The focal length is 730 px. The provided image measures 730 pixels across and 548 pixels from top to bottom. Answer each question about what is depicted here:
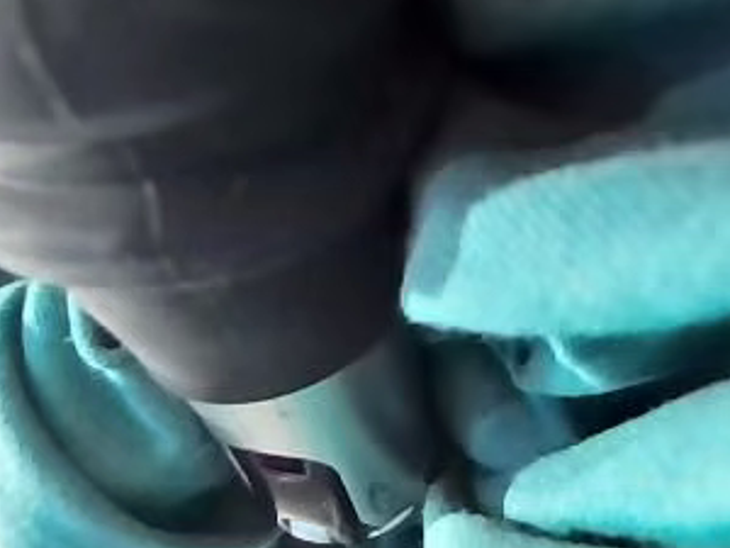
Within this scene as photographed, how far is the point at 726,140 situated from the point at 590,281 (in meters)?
0.013

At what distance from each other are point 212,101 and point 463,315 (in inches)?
0.88

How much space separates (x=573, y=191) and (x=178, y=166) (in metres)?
0.028

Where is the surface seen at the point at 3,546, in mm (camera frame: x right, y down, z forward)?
(-40, 31, 89)

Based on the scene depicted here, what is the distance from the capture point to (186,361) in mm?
66

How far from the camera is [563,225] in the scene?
0.157 feet

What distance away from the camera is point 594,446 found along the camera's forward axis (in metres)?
0.055

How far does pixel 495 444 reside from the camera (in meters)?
0.069

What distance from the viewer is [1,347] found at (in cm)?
8.8

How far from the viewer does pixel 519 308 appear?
0.163ft

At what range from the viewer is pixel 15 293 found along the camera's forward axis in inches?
3.48

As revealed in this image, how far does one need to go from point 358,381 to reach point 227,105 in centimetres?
3.0

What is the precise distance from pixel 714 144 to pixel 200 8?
0.034 meters

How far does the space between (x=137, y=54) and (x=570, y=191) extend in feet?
0.094

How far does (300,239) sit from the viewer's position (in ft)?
0.194

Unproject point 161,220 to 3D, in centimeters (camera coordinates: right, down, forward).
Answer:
(-1.5, -0.4, 5.7)

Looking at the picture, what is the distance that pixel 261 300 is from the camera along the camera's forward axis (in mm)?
63

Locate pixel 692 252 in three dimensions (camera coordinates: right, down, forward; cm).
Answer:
(2.1, -0.1, 4.5)
